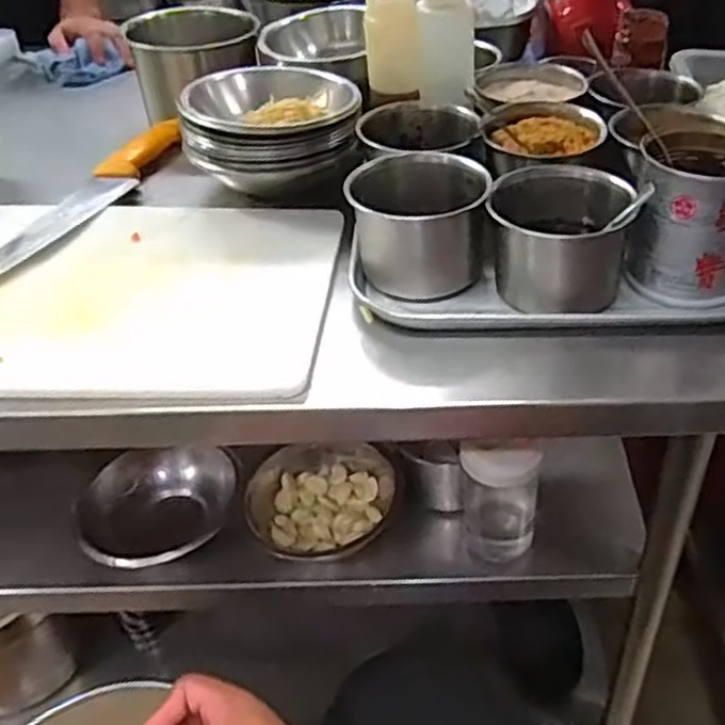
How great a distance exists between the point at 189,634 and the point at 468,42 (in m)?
0.933

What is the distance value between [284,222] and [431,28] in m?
0.247

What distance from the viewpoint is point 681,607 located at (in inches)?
48.25

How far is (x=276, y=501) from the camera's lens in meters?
0.870

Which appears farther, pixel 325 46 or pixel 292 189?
pixel 325 46

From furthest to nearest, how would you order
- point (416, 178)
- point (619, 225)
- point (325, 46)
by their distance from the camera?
point (325, 46), point (416, 178), point (619, 225)

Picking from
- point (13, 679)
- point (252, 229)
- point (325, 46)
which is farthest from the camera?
point (13, 679)

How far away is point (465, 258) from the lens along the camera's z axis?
62.6 cm

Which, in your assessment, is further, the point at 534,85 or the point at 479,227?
the point at 534,85

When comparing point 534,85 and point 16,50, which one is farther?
point 16,50

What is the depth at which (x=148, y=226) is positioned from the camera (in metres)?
0.738

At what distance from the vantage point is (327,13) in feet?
2.953

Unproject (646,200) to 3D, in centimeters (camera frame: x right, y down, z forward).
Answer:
(22.3, -12.8, 55.6)

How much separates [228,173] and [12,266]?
0.208m

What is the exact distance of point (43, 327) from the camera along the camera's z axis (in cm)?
65.3

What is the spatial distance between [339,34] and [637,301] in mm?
529

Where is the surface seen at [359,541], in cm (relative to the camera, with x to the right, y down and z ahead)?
(0.4, 18.8, 83.8)

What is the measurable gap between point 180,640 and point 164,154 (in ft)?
2.388

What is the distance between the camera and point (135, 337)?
25.40 inches

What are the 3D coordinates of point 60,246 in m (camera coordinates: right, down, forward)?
(-0.267, -0.109, 0.720)

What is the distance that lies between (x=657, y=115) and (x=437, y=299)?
0.280 metres

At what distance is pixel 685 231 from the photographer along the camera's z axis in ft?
1.841

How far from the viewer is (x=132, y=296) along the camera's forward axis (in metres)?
0.676
